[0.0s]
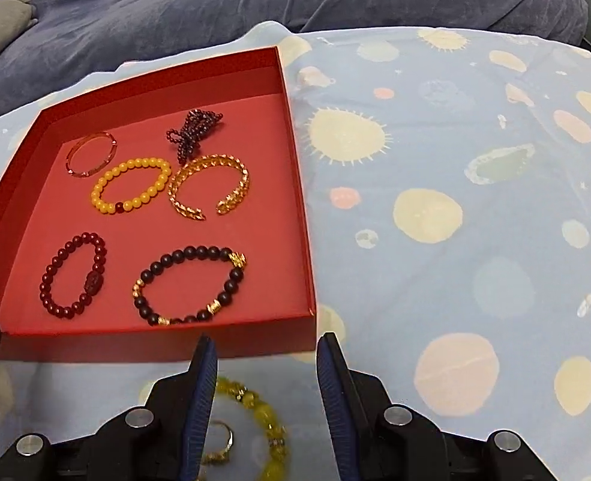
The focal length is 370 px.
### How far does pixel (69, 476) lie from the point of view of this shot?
0.056 m

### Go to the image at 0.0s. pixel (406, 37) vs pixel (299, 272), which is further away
pixel (406, 37)

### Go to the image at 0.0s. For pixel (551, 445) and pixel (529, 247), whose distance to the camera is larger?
pixel (529, 247)

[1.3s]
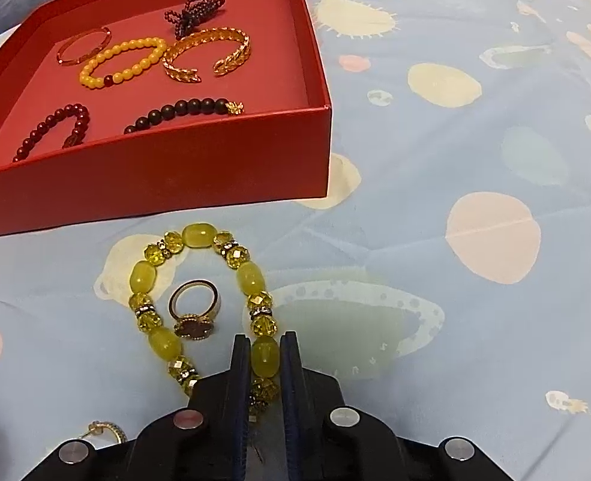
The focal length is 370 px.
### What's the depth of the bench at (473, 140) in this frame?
0.173 m

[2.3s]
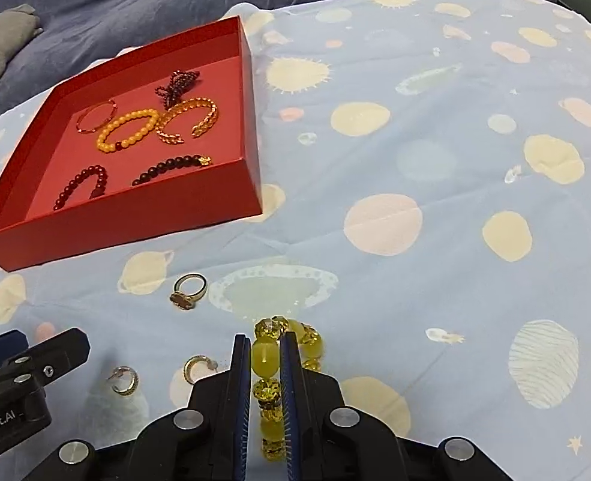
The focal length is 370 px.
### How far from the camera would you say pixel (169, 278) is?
0.224 m

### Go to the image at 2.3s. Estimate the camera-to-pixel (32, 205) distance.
0.301 m

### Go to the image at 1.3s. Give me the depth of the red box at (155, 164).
0.131 m

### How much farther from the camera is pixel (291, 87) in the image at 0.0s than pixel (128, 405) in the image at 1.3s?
0.199 m

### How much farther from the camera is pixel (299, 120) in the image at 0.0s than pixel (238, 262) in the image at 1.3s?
0.146 m

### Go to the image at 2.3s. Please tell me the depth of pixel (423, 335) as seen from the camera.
0.178 m

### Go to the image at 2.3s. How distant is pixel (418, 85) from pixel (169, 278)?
0.256 m

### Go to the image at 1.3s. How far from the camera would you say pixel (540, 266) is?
0.137 m

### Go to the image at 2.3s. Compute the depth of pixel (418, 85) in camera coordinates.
0.294 m

